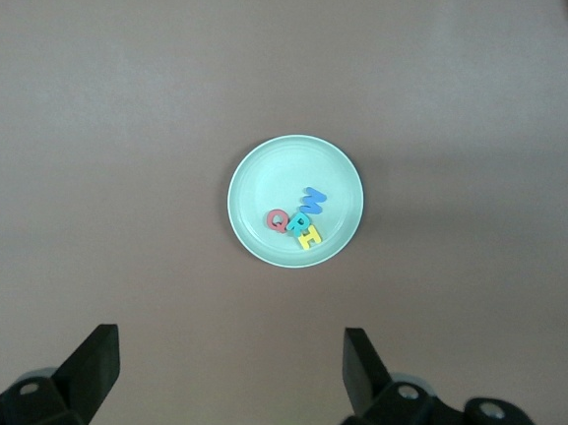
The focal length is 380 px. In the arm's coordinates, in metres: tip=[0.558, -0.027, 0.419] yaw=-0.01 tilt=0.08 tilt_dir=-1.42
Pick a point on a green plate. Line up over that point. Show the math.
Green plate: at (332, 163)
Spot straight below the gripper: (245, 198)
Error right in the image ≈ 0.129 m
Error up in the image ≈ 0.050 m
Image right, in the arm's axes = (cos(yaw), sin(yaw)) = (cos(-0.01), sin(-0.01)) = (1.000, -0.010)
Image up, in the arm's axes = (-sin(yaw), cos(yaw)) = (0.010, 1.000)
Move = error right × image right + error up × image up = 0.129 × (1.000, -0.010) + 0.050 × (0.010, 1.000) = (0.130, 0.049) m
Target = tip + move = (0.558, -0.027) + (0.130, 0.049) = (0.688, 0.022) m
Length of the move = √(0.130² + 0.049²) = 0.139 m
Lined up already (within 0.02 m)? 0.139 ≥ 0.02, so no
